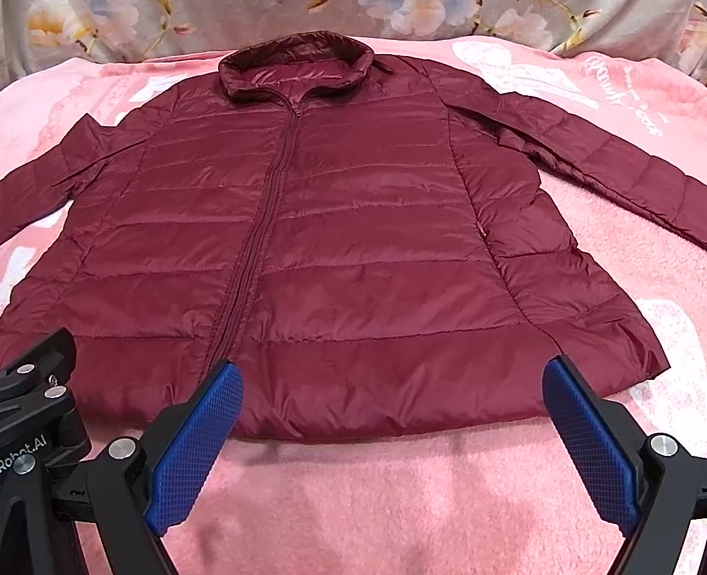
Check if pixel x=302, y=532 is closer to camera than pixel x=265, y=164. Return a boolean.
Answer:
true
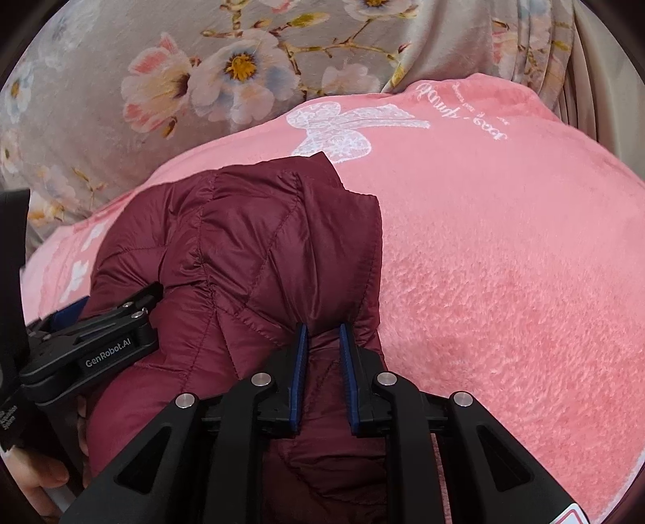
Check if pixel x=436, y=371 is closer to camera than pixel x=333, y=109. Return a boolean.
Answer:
true
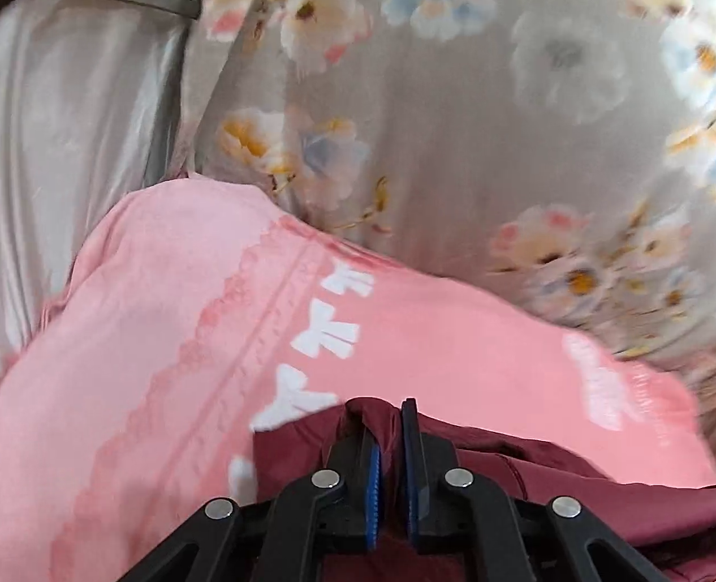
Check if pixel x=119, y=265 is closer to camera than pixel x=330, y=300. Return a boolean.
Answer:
true
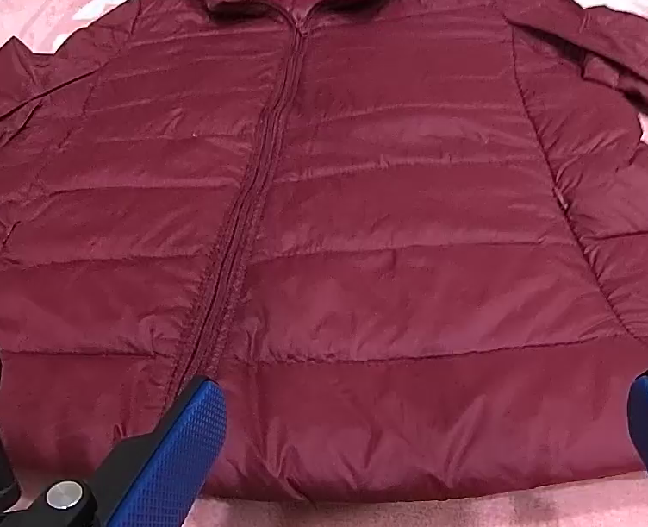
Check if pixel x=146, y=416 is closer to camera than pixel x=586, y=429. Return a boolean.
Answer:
false
